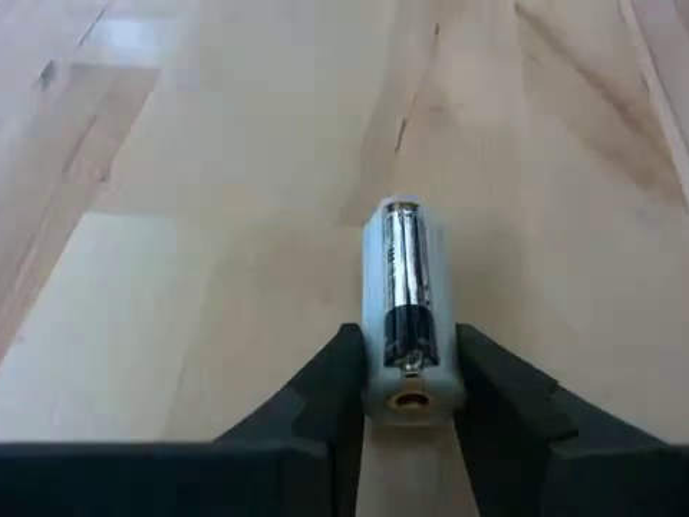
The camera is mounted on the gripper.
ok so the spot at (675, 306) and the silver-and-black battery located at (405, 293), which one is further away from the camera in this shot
the spot at (675, 306)
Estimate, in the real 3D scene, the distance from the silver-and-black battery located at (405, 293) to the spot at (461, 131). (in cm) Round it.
8 cm
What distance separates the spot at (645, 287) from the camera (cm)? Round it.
12 cm
